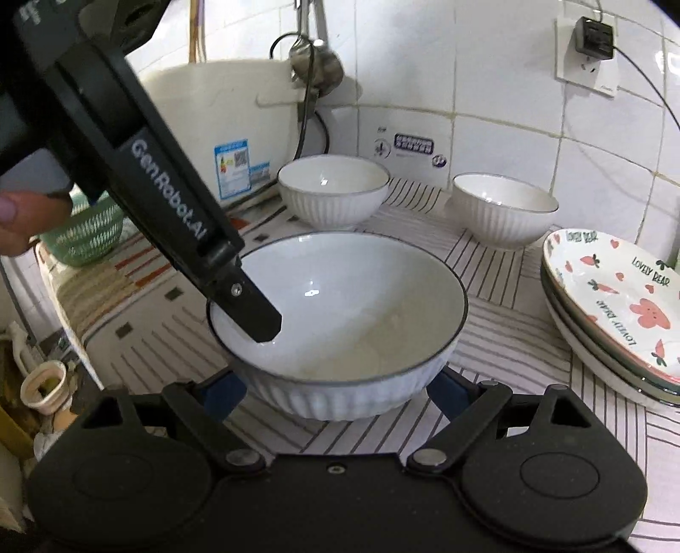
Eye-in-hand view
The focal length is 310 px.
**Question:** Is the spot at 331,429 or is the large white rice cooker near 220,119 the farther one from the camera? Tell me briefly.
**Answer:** Probably the large white rice cooker near 220,119.

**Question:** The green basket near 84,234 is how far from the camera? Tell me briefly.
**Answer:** Close to 29 centimetres.

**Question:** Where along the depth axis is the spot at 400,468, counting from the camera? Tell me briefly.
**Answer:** The depth is 5 centimetres.

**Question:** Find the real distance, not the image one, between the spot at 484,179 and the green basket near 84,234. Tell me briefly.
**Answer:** Straight line: 48 centimetres.

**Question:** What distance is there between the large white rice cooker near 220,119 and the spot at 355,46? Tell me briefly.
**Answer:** About 25 centimetres, straight-line.

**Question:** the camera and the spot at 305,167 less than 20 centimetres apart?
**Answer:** no

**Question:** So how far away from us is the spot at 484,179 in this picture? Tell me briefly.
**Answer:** I'd say 33 centimetres.

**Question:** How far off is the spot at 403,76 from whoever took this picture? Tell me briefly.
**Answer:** The depth is 36 centimetres.

